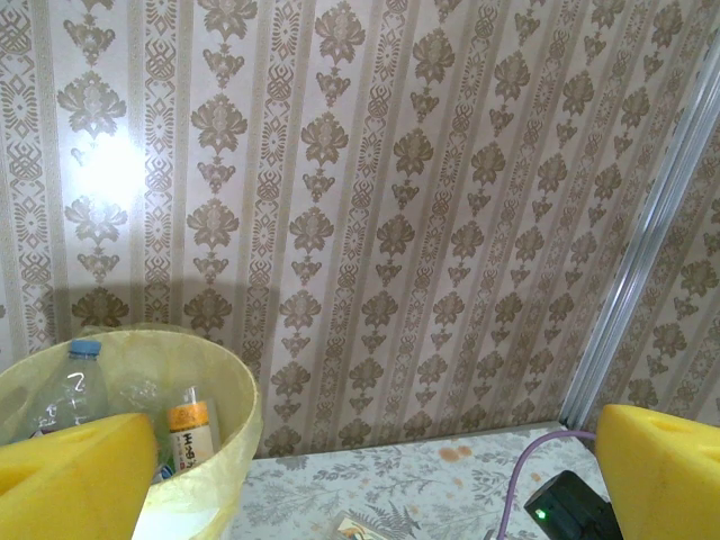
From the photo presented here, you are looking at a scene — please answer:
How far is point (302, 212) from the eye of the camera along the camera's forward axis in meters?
0.645

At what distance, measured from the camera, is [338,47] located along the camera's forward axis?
1.875ft

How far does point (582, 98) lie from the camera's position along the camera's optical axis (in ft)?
2.407

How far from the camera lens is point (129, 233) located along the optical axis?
1.884 feet

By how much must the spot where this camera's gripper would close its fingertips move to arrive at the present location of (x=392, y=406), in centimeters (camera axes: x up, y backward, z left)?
(-23.4, -77.2, -5.4)

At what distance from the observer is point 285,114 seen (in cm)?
58.2

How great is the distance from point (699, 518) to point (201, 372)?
0.581 metres

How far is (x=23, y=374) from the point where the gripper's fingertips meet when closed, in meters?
0.532

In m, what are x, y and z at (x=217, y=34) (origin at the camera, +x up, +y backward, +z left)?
(0.283, -0.519, 0.175)

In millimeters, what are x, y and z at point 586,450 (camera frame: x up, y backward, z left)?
(-397, -959, -492)

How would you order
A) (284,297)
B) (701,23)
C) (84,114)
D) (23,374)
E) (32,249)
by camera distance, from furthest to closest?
1. (701,23)
2. (284,297)
3. (32,249)
4. (84,114)
5. (23,374)

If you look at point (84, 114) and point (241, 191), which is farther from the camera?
point (241, 191)

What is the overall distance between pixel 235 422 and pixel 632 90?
839mm

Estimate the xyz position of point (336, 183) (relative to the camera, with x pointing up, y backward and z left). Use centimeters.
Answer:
(12.8, -64.6, 4.0)

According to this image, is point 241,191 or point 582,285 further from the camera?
point 582,285

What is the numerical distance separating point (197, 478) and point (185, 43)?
0.473m

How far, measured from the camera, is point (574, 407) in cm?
105.8

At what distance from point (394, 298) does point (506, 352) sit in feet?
1.045

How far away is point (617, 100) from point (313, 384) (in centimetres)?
73.2

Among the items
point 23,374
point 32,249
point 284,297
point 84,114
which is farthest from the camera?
point 284,297

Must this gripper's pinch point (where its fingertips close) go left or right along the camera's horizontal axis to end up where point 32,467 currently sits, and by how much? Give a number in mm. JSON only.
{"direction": "left", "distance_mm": 56}

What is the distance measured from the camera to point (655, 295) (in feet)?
2.944

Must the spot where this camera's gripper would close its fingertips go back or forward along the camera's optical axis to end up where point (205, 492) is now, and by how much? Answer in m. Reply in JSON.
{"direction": "forward", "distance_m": 0.302}

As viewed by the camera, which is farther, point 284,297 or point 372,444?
point 372,444

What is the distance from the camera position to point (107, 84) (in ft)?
1.645

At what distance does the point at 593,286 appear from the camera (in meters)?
0.933

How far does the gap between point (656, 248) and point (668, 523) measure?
0.992 meters
